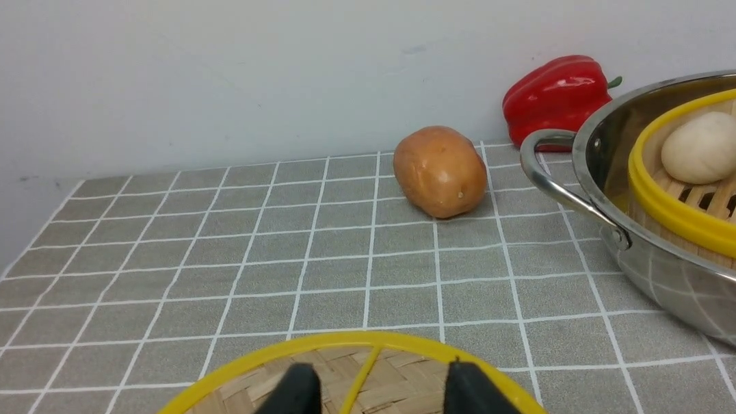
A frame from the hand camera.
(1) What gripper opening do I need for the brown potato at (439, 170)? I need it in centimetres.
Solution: 6.0 cm
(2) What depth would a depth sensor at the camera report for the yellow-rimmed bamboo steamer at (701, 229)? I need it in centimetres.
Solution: 30.0 cm
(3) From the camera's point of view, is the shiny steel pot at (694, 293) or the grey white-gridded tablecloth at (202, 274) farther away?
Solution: The grey white-gridded tablecloth
